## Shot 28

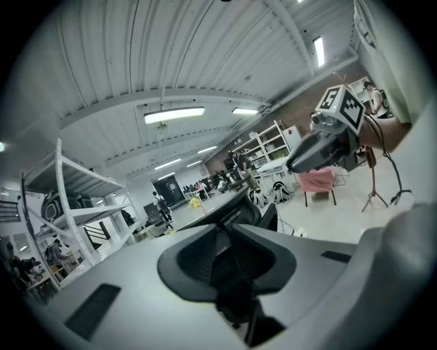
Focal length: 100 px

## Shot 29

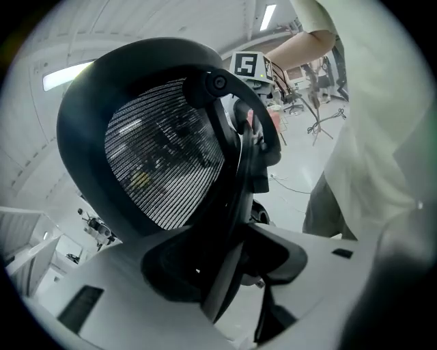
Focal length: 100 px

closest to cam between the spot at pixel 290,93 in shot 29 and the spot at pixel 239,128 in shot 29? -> spot at pixel 239,128 in shot 29
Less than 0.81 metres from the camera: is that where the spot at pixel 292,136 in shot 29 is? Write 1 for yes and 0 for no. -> 0
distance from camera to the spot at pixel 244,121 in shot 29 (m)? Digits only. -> 0.28
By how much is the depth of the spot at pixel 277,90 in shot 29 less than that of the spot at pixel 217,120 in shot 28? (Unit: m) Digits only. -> 1.16
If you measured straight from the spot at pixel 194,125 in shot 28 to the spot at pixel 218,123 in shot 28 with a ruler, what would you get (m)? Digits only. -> 1.15
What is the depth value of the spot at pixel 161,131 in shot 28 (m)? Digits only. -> 2.11
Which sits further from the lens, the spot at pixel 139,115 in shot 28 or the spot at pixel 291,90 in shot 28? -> spot at pixel 291,90 in shot 28
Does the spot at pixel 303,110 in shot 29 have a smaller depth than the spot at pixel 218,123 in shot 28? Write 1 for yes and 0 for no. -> 1
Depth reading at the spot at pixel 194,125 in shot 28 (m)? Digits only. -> 3.19
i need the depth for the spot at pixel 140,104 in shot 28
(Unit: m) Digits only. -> 1.37
